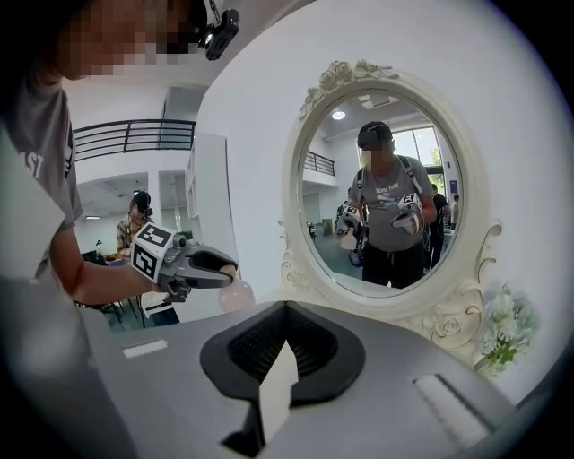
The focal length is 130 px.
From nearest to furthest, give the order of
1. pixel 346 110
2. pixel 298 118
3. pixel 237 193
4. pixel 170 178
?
pixel 346 110, pixel 298 118, pixel 237 193, pixel 170 178

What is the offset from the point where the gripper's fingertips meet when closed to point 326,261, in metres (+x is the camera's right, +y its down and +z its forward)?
(0.138, 0.048, 0.329)

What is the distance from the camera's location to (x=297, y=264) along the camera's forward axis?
0.505m

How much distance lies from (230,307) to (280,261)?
16.58 inches

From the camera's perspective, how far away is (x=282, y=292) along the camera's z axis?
23.42 inches

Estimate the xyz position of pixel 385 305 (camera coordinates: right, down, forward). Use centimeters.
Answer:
(24.9, 18.9, 27.6)

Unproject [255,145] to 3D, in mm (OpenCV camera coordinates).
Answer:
(-170, -449, 635)

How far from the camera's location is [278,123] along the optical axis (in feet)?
1.535

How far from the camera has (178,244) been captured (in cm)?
21.7

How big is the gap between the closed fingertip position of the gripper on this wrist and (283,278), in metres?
0.487

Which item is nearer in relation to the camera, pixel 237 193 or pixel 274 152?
pixel 274 152

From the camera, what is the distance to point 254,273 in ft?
3.060

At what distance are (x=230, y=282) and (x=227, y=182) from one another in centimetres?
102.6

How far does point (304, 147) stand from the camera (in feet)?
1.337

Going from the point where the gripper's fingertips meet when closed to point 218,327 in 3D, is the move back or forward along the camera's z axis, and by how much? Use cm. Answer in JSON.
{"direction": "back", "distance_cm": 4.9}

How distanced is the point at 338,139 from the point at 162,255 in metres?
0.494

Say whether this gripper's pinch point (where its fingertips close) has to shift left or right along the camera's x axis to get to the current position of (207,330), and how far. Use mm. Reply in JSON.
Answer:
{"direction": "left", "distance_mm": 33}

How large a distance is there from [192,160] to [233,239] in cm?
85.7

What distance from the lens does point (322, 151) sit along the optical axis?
374mm

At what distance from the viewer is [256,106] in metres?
0.574

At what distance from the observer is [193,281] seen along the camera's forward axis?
0.668 feet

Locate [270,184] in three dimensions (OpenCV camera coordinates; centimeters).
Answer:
(-7.6, -20.9, 58.4)

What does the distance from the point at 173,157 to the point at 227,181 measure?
8.759 feet

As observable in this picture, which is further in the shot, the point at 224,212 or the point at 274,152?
the point at 224,212

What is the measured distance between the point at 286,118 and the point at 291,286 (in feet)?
2.205

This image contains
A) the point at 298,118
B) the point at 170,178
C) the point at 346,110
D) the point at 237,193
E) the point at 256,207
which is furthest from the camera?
the point at 170,178
